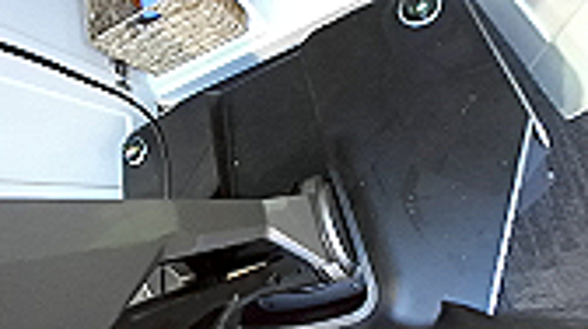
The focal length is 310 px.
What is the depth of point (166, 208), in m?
0.164
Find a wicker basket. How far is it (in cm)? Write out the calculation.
Pixel: (197, 26)
Opposite edges: (92, 36), (236, 36)
Apparent size = 236 − 92 = 144 px
Physical size ≈ 31.0 cm
Distance = focal length × physical size / apparent size = 310 × 31.0 / 144 = 66.7 cm
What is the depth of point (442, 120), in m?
0.375
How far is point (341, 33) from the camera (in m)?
0.463
